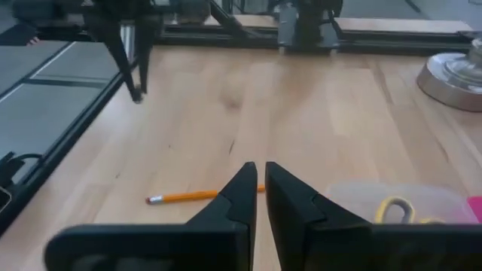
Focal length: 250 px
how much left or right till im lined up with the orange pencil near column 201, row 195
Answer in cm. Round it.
Roughly 6cm left.
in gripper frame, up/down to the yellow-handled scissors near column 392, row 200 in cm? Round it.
10cm down relative to the gripper axis.
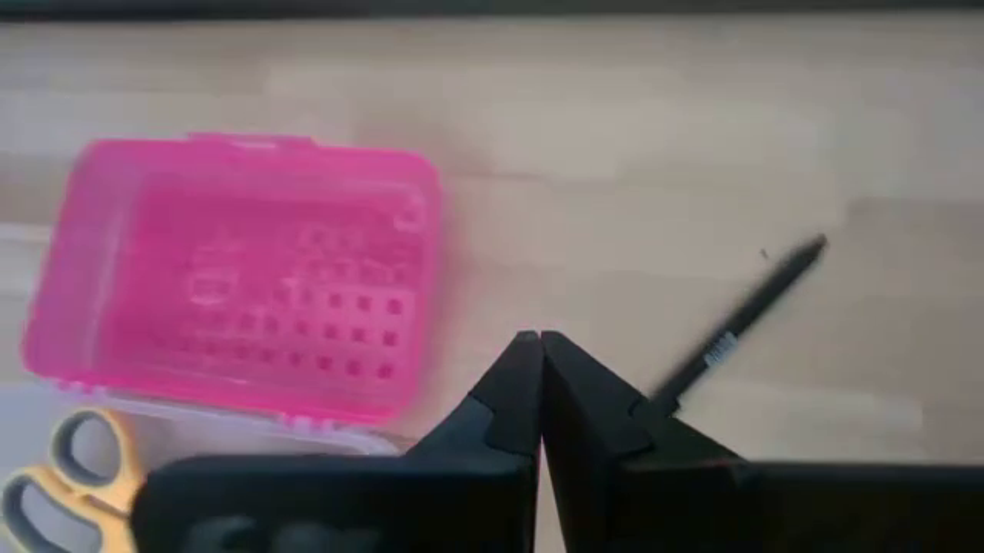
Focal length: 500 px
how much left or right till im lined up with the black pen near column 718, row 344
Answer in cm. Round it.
Roughly 10cm right.
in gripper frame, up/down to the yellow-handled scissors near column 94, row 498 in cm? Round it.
14cm down relative to the gripper axis.
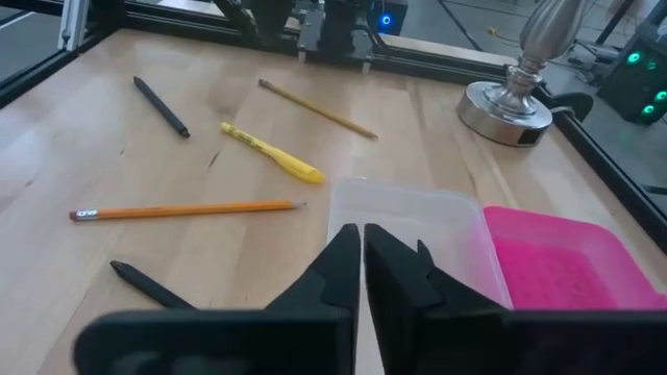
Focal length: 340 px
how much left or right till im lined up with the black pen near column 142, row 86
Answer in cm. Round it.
Roughly 25cm left.
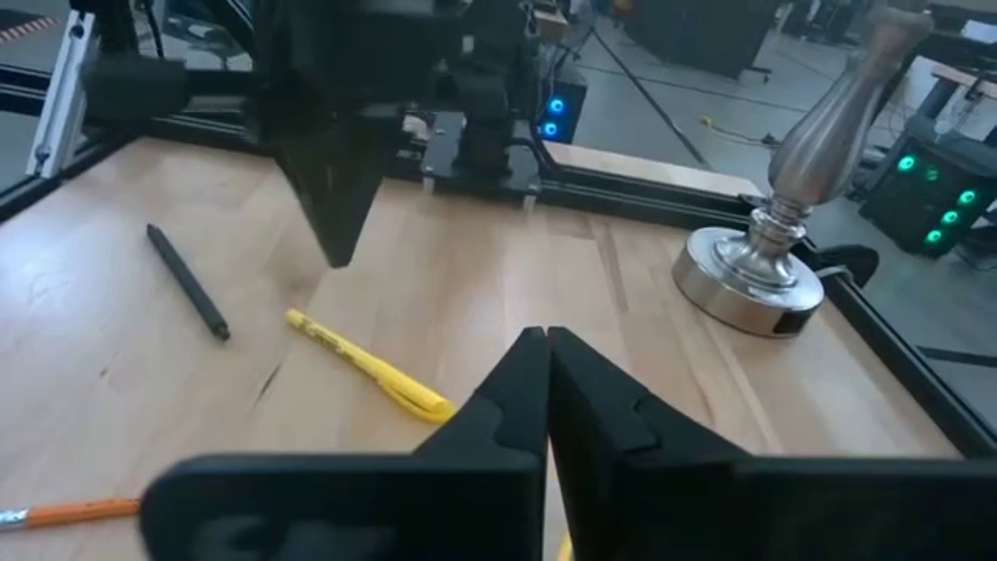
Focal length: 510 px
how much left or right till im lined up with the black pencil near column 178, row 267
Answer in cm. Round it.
Roughly 24cm left.
